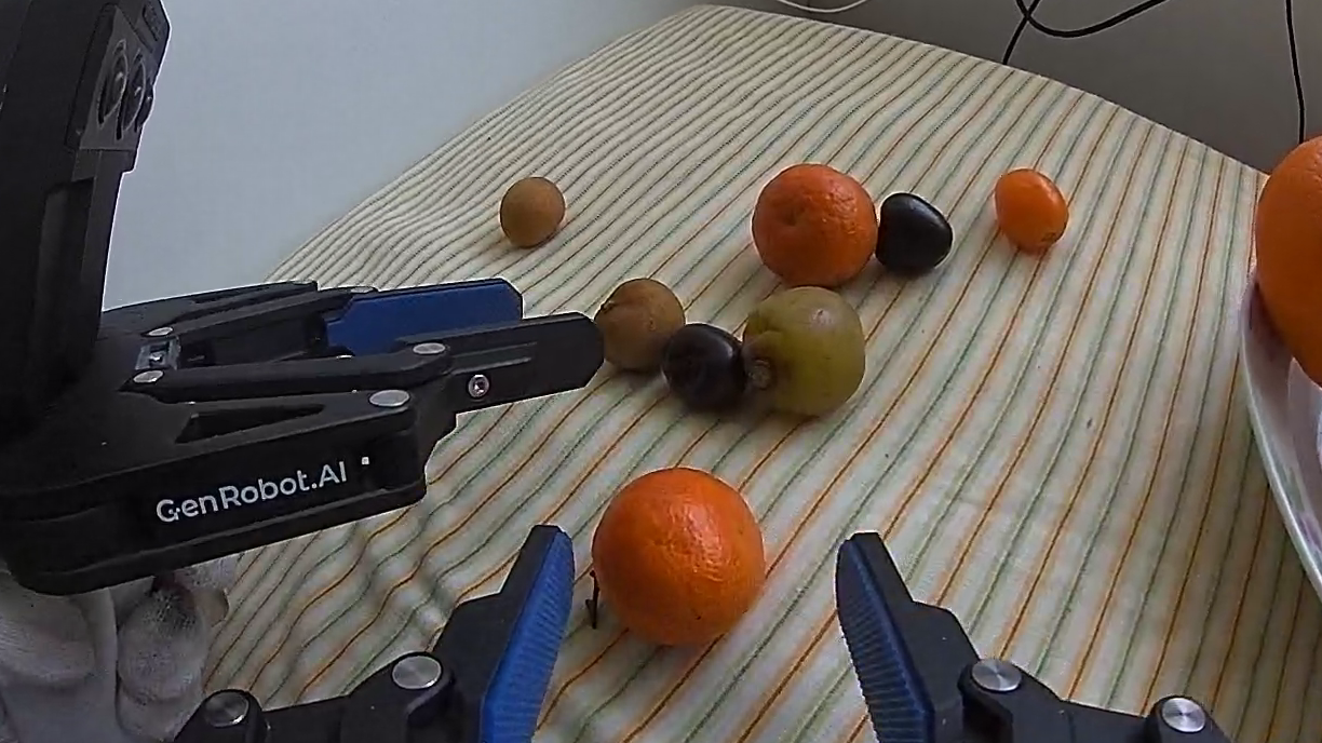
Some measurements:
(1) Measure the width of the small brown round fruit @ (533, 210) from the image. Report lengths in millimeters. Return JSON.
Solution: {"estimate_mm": 26}
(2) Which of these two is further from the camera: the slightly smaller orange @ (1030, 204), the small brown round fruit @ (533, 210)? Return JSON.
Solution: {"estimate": "small brown round fruit"}
